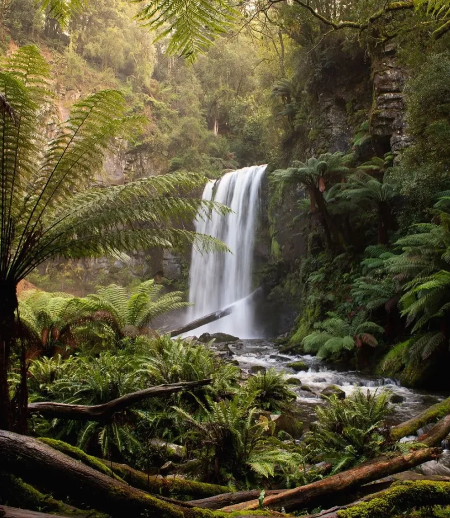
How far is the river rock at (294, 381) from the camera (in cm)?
612.1
